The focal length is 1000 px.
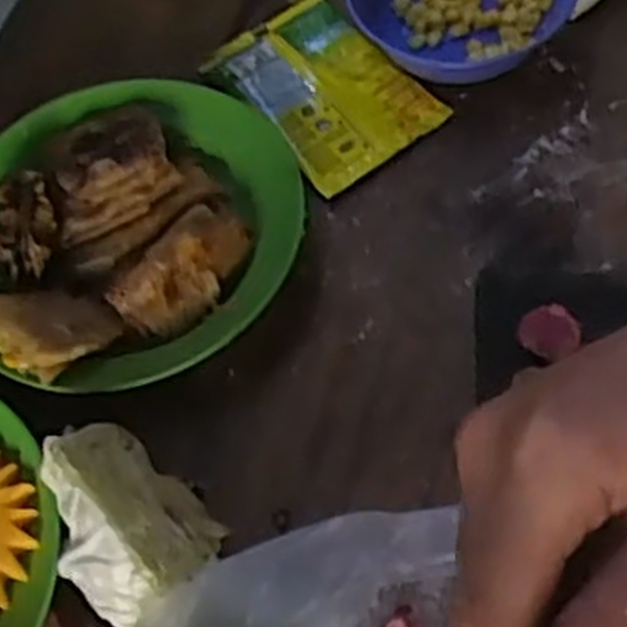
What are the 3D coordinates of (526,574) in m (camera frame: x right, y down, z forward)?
(0.047, 0.057, 0.224)

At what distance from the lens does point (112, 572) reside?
47.9 centimetres

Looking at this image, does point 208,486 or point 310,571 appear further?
point 208,486

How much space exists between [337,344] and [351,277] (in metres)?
0.049

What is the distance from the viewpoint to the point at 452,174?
0.648 meters

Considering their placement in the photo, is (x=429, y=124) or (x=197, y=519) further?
(x=429, y=124)

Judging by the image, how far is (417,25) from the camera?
2.369ft

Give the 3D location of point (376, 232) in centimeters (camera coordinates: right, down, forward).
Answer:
(3.9, -5.1, 62.8)

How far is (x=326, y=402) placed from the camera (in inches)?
22.52

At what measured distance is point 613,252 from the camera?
0.604 m

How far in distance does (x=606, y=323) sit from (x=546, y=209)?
8.4cm

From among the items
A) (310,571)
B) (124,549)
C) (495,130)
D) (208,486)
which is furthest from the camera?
(495,130)

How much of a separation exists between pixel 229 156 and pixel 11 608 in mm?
301

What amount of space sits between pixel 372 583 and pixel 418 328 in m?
0.235

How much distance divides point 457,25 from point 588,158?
0.145 meters

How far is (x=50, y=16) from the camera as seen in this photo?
762 mm

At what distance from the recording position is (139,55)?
812 mm

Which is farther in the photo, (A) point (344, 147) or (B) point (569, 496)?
(A) point (344, 147)

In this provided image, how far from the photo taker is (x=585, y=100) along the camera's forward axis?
66.8 cm

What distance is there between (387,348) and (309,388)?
2.04 inches

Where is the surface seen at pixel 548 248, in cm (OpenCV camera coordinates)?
(14.2, -3.9, 60.8)

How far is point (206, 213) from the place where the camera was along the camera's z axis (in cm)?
60.5

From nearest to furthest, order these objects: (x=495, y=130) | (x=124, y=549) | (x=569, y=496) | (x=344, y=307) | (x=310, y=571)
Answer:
(x=569, y=496)
(x=310, y=571)
(x=124, y=549)
(x=344, y=307)
(x=495, y=130)
